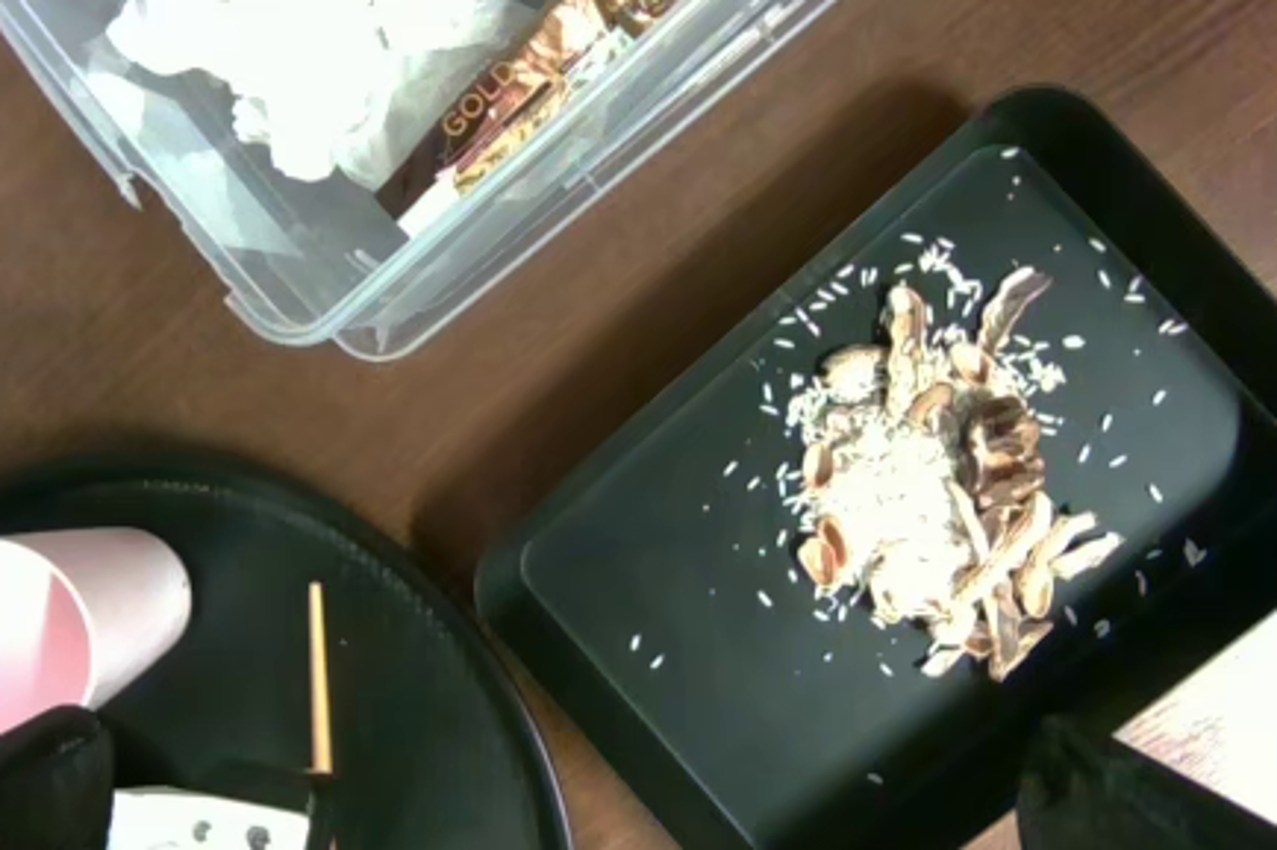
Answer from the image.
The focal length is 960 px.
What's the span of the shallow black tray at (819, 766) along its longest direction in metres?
0.277
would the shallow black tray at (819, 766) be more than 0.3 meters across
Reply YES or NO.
NO.
